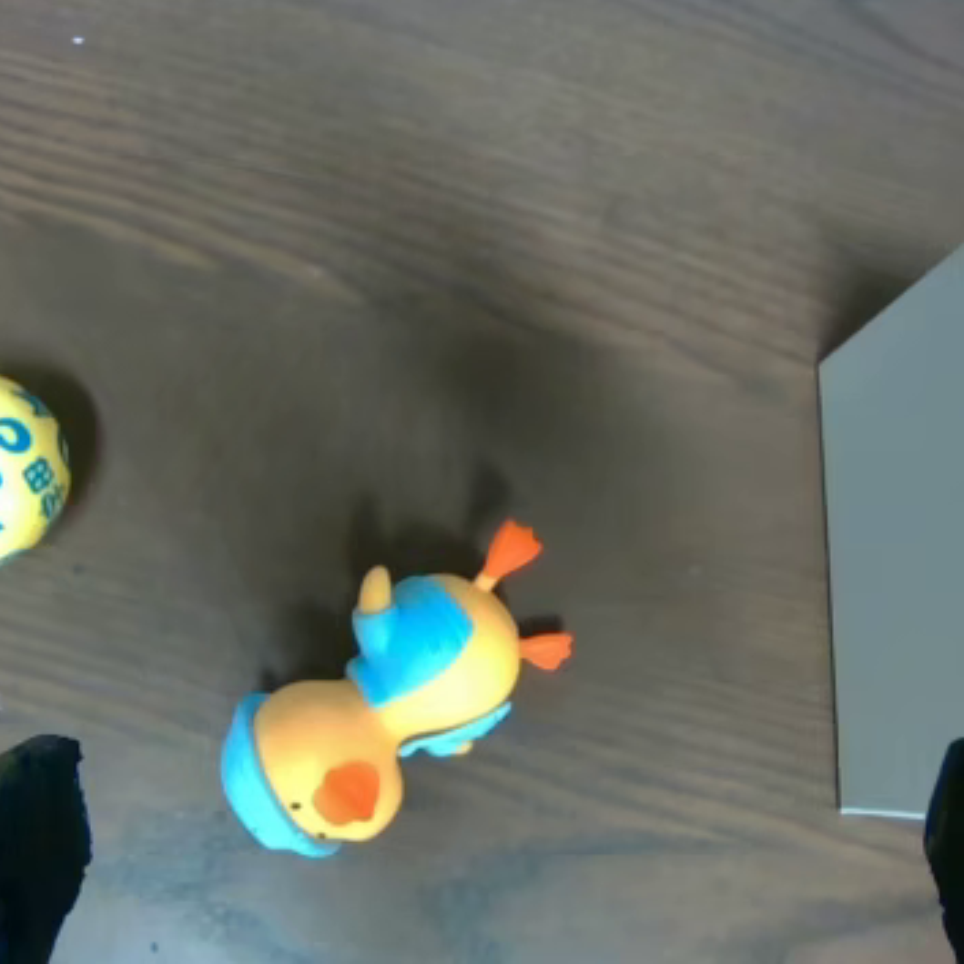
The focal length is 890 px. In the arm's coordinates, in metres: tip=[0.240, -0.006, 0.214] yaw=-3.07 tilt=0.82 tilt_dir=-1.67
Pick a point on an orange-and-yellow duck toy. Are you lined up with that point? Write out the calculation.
Orange-and-yellow duck toy: pixel (320, 735)
Going straight down, the gripper lands at: (380, 790)
Gap right in the image: about -0.019 m
Gap up in the image: about 0.015 m
Image right, in the arm's axes = (cos(yaw), sin(yaw)) = (cos(-3.07), sin(-3.07)) = (-0.997, -0.072)
Image up, in the arm's axes = (-sin(yaw), cos(yaw)) = (0.072, -0.997)
Move = gap right * image right + gap up * image up = -0.019 * (-0.997, -0.072) + 0.015 * (0.072, -0.997) = (0.020, -0.014) m
New position = tip + move = (0.240, -0.006) + (0.020, -0.014) = (0.260, -0.020) m
Distance to move = sqrt(0.020^2 + (-0.014)^2) = 0.024 m
Lined up (within 0.02 m)? 0.024 >= 0.02, so no
